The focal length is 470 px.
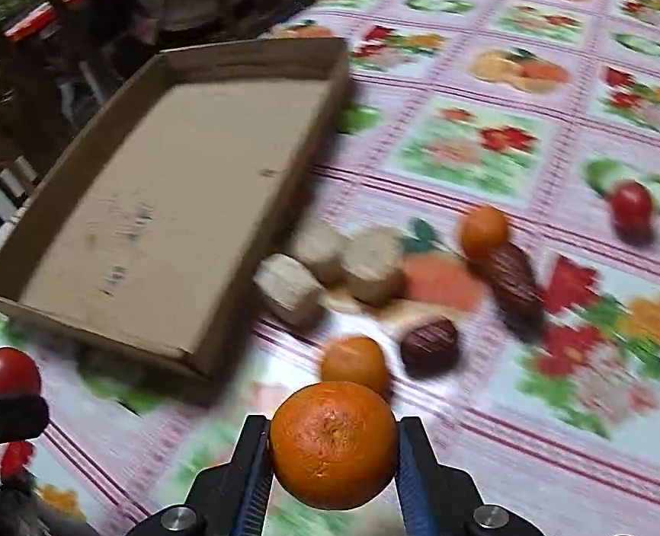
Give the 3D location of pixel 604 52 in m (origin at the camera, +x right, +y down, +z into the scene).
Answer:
(0.266, -0.217, 0.367)

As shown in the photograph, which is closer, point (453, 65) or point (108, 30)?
point (453, 65)

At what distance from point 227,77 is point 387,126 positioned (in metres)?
0.189

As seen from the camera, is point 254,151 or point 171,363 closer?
point 171,363

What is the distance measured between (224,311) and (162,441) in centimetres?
7.8

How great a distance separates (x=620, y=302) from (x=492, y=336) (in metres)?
0.075

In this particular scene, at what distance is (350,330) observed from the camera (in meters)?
0.244

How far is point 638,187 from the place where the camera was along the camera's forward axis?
0.743 ft

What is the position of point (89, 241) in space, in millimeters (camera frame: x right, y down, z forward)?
(-185, -23, 328)

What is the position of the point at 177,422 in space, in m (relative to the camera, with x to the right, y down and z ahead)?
(-0.082, 0.081, 0.232)

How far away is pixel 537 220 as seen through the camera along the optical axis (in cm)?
26.0

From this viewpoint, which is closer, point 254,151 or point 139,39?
point 254,151

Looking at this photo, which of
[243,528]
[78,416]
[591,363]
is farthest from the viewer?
[78,416]

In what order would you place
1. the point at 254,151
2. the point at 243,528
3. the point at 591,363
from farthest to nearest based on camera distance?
the point at 254,151
the point at 591,363
the point at 243,528

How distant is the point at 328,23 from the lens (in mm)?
480

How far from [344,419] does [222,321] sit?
146 mm

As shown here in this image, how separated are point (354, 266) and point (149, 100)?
0.317 m

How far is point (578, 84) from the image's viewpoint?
33.9cm

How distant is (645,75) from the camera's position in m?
0.334

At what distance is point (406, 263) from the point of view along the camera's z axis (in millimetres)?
263

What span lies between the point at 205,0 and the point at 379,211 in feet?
4.092

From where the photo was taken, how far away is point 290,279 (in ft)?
0.799

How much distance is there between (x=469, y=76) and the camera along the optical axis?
0.370 meters
